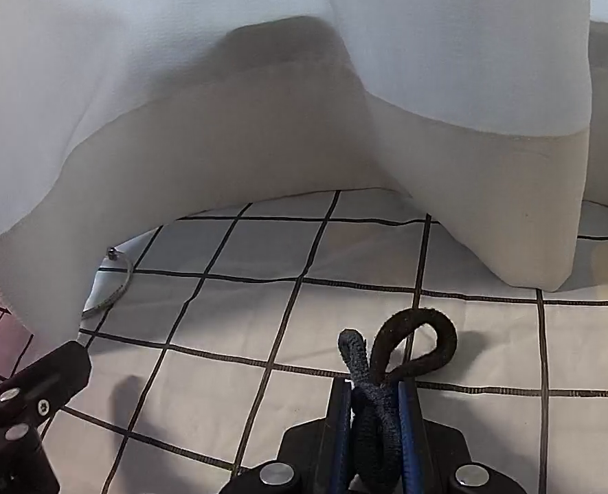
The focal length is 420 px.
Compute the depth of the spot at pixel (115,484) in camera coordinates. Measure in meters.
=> ~0.120 m.
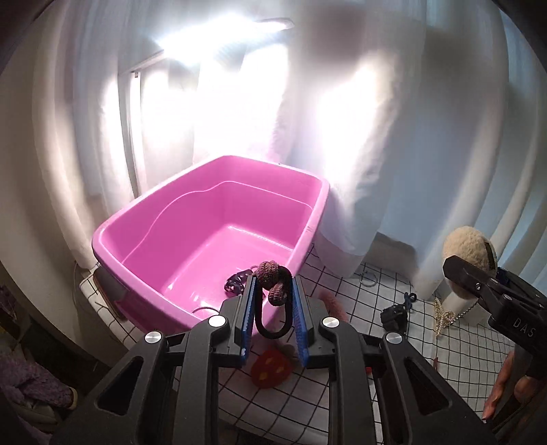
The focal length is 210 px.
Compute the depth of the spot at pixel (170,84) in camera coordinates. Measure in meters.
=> ~0.384 m.
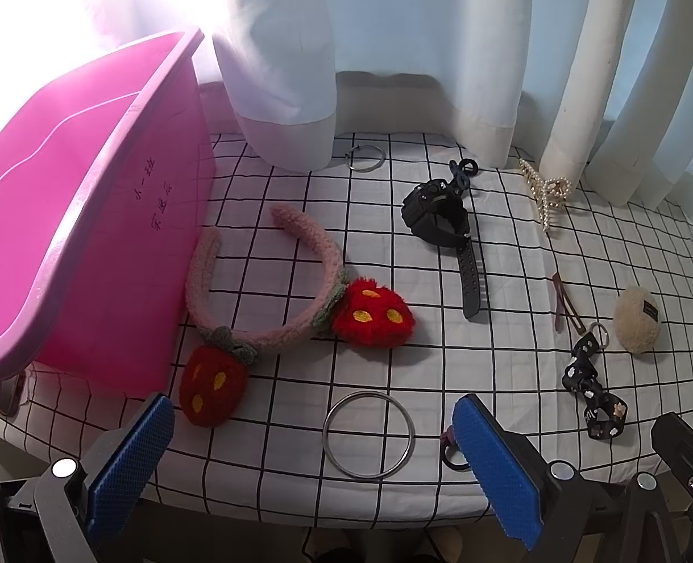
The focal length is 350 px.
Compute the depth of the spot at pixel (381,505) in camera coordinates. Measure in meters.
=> ~0.232 m.
